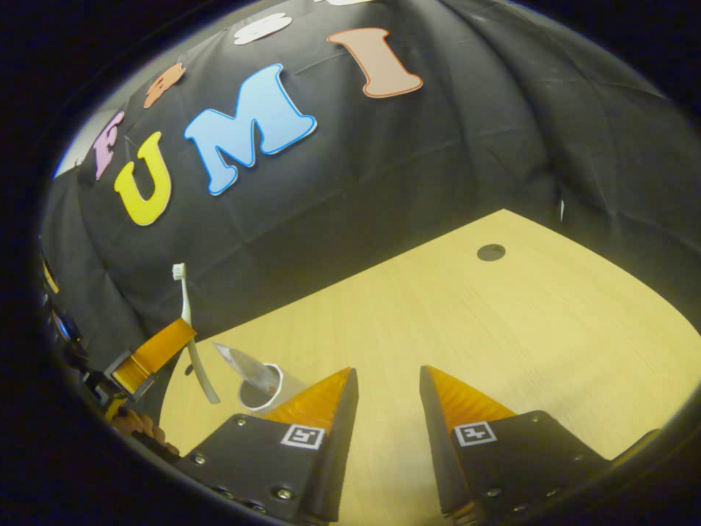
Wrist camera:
Operator: What depth would a depth sensor at the camera report for the black cloth wall at <504, 131>? Tell me briefly.
Robot: Looks like 16.5 in.
Operator: What distance is pixel <215, 253> from the camera at? Tell me briefly.
Robot: Estimated at 25.1 in.
Operator: Need depth of pixel <282, 212> from the camera. Tell me briefly.
Robot: Roughly 22.6 in from the viewpoint.
